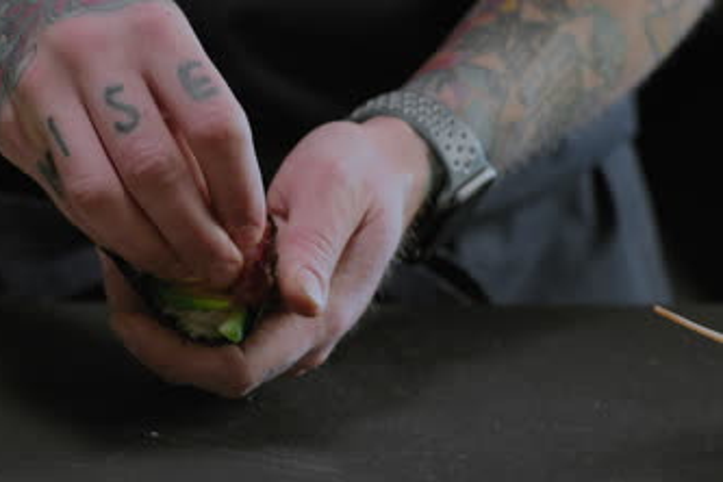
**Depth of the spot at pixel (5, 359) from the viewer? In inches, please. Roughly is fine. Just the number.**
37

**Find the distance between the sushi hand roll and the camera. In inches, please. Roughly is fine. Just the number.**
35

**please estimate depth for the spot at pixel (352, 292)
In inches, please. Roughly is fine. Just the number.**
36

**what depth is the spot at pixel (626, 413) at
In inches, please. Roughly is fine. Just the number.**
35

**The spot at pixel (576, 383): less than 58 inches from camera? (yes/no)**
yes

